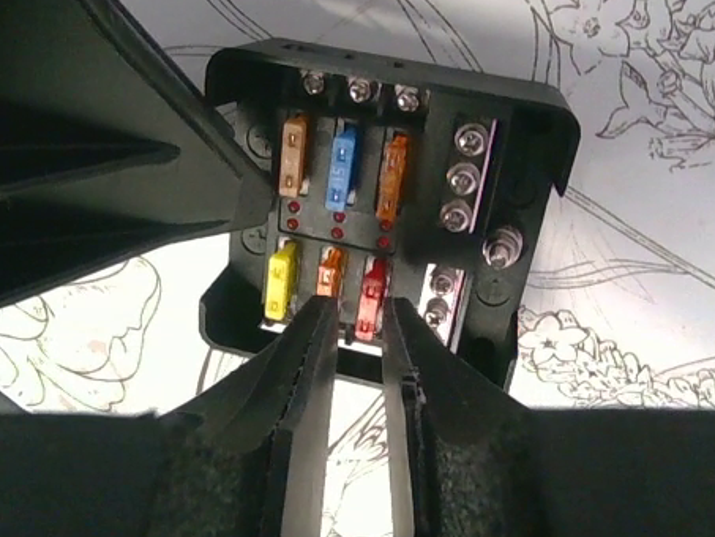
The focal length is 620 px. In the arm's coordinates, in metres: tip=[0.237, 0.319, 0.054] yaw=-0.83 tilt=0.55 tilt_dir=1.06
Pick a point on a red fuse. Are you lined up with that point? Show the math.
Red fuse: pixel (374, 280)
Where the gripper would land: (359, 279)
Error right in the picture ≈ 0.004 m
Error up in the picture ≈ 0.002 m
Picture right, in the arm's axes = (cos(yaw), sin(yaw)) = (cos(-0.83), sin(-0.83)) = (0.675, -0.738)
Picture up, in the arm's axes = (-sin(yaw), cos(yaw)) = (0.738, 0.675)
Move = error right · picture right + error up · picture up = 0.004 · (0.675, -0.738) + 0.002 · (0.738, 0.675) = (0.004, -0.002) m
New position = tip + move = (0.237, 0.319) + (0.004, -0.002) = (0.241, 0.317) m
Length of the move = √(0.004² + (-0.002)²) = 0.004 m
Lined up (within 0.02 m)? 0.004 < 0.02, so yes
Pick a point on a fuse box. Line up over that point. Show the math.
Fuse box: pixel (414, 172)
Where the gripper would land: (359, 279)
Error right in the picture ≈ 0.014 m
Error up in the picture ≈ 0.030 m
Picture right, in the arm's axes = (cos(yaw), sin(yaw)) = (cos(-0.83), sin(-0.83)) = (0.675, -0.738)
Picture up, in the arm's axes = (-sin(yaw), cos(yaw)) = (0.738, 0.675)
Move = error right · picture right + error up · picture up = 0.014 · (0.675, -0.738) + 0.030 · (0.738, 0.675) = (0.032, 0.010) m
New position = tip + move = (0.237, 0.319) + (0.032, 0.010) = (0.269, 0.329) m
Length of the move = √(0.032² + 0.010²) = 0.034 m
Lined up already (within 0.02 m)? 0.034 ≥ 0.02, so no
